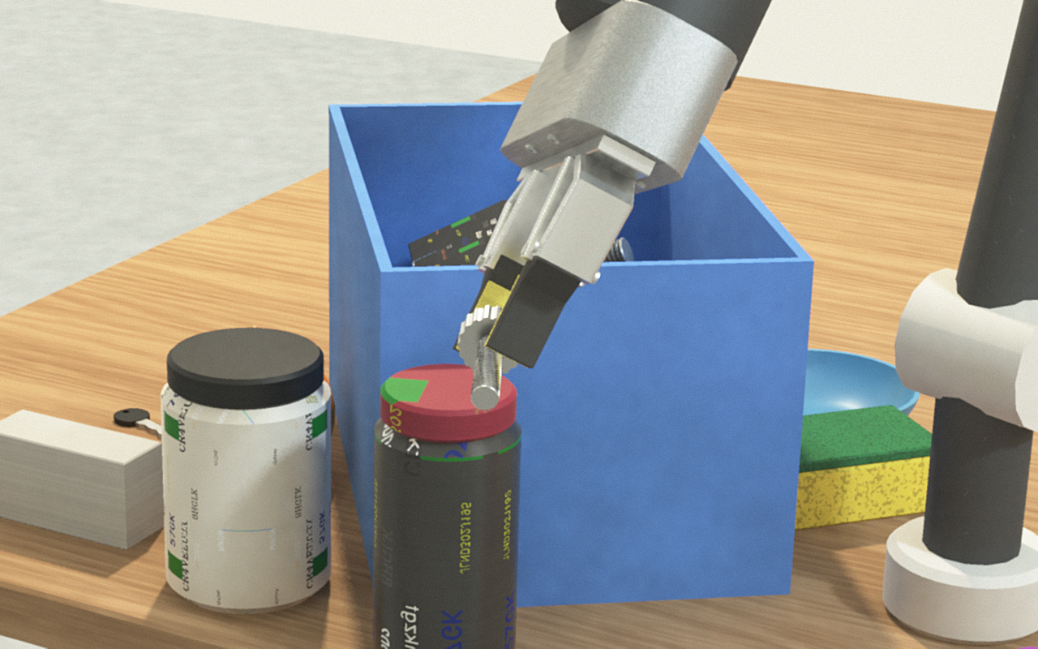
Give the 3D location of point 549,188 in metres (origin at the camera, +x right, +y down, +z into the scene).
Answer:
(0.011, -0.050, 0.842)

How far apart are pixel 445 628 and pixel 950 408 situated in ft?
0.835

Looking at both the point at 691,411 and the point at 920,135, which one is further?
the point at 920,135

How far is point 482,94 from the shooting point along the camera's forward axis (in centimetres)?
581.1

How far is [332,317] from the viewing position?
1327 mm

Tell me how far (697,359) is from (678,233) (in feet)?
0.824

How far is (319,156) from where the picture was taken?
5.233 meters

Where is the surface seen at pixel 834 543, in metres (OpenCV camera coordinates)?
(0.160, 0.112, 1.173)

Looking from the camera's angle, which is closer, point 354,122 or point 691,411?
point 691,411

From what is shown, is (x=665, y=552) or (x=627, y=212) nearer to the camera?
(x=627, y=212)

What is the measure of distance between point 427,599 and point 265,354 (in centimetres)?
15.1

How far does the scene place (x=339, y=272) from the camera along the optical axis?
1.264 m

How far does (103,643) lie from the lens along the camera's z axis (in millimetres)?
1088

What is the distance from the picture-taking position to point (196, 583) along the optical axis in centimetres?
107.6

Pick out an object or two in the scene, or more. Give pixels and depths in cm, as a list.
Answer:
- key (136, 420): 129.4 cm
- jar (445, 513): 98.2 cm

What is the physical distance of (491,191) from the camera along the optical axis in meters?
1.334

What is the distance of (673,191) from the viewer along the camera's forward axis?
1318mm

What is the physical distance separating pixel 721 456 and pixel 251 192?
12.907 feet
